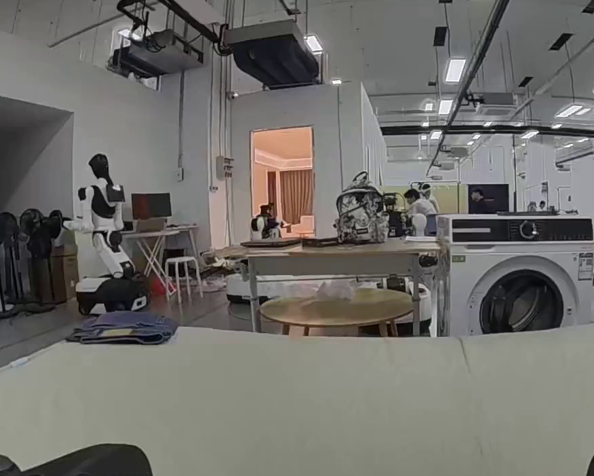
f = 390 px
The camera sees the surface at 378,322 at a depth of 5.1 feet.
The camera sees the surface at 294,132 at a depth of 22.3 feet.
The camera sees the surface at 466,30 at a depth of 24.7 feet.
